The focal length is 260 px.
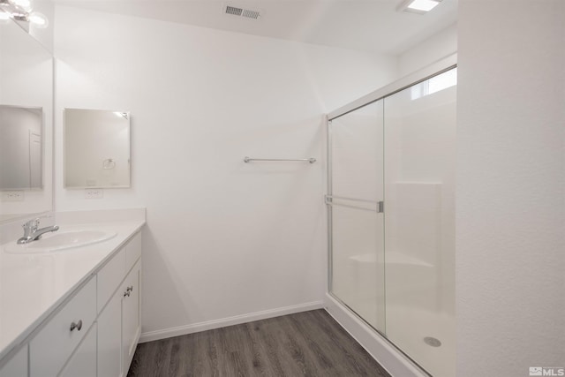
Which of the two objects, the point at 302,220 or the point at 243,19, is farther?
the point at 302,220

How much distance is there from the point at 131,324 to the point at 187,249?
61 centimetres

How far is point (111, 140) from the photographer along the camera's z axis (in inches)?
73.8

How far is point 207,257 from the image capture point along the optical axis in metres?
2.13

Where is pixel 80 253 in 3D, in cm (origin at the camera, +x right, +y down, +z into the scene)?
(-87, 28, 113)

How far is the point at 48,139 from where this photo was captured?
1728 mm

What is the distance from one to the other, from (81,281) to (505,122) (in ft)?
4.52

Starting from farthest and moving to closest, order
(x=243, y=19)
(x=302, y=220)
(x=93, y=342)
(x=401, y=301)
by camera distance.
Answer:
(x=302, y=220) → (x=243, y=19) → (x=401, y=301) → (x=93, y=342)

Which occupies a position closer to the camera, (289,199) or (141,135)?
(141,135)

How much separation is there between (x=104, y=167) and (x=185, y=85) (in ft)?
2.78

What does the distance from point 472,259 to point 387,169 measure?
39.9 inches

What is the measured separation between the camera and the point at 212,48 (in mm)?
2113

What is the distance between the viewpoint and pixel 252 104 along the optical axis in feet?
7.29

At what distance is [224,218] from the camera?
2.17m

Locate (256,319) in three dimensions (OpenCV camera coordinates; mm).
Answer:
(-223, 1117, 2254)

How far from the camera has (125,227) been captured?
1.74 meters

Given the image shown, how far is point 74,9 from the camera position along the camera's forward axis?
1810mm

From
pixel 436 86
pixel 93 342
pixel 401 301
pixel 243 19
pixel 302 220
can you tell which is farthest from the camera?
pixel 302 220

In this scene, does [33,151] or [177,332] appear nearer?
[33,151]

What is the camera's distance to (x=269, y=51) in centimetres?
227

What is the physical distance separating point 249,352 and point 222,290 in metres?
0.53

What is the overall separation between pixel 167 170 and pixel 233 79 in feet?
2.99

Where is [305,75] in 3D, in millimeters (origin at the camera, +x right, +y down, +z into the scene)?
(212, -1023, 2385)
